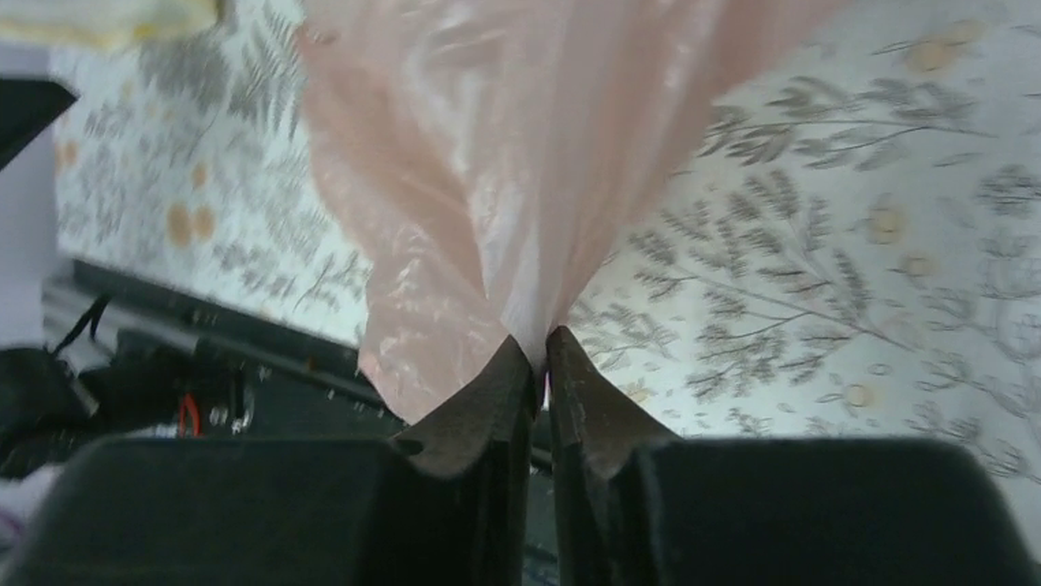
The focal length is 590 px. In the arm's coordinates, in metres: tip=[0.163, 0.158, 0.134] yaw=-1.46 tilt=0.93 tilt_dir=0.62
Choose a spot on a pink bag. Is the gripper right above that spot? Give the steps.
Pink bag: pixel (616, 15)
Going straight down, the gripper lands at: (706, 280)
Offset right in the image ≈ -0.028 m
Offset up in the image ≈ 0.109 m
Image right, in the arm's axes = (cos(yaw), sin(yaw)) = (cos(-1.46), sin(-1.46)) = (0.111, -0.994)
Image up, in the arm's axes = (-sin(yaw), cos(yaw)) = (0.994, 0.111)
Move = offset right · image right + offset up · image up = -0.028 · (0.111, -0.994) + 0.109 · (0.994, 0.111) = (0.105, 0.040) m
Target = tip + move = (0.163, 0.158) + (0.105, 0.040) = (0.268, 0.198) m
Length of the move = √(0.105² + 0.040²) = 0.112 m
Lined up (within 0.02 m)? 0.112 ≥ 0.02, so no
